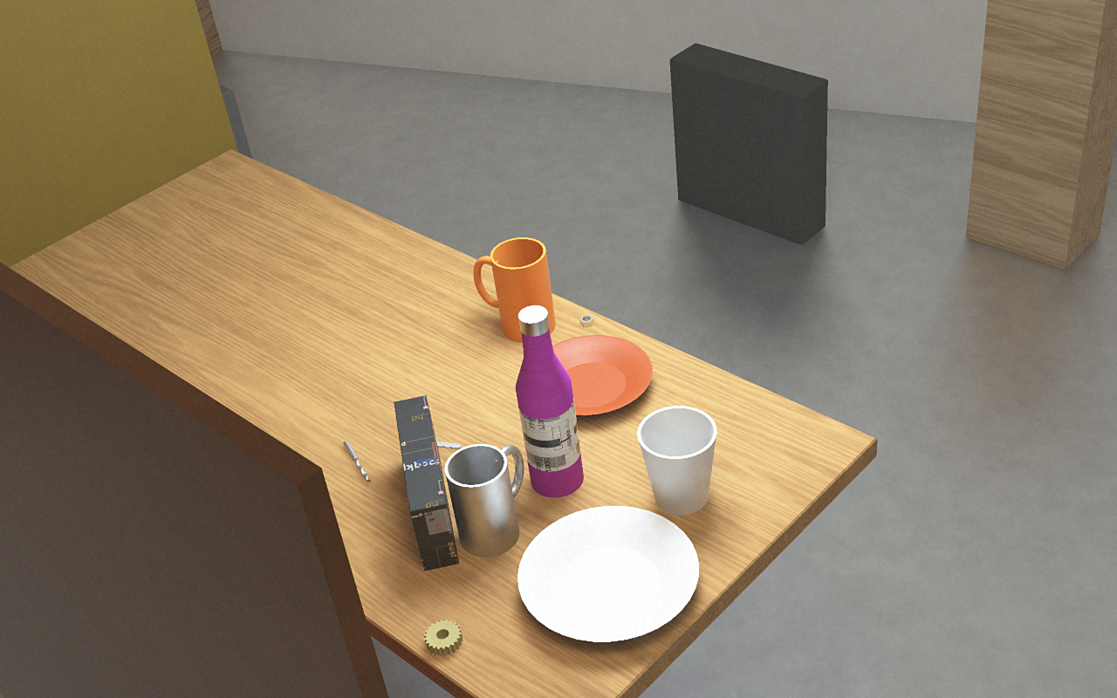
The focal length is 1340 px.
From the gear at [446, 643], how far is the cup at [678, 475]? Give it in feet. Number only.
1.0
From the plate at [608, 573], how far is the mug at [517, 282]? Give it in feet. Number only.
1.4
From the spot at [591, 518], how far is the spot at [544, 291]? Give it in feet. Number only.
1.2
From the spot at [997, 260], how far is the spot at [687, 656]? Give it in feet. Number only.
4.7
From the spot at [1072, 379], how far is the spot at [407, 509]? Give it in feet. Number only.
6.3
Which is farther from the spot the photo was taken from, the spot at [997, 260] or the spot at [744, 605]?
spot at [997, 260]
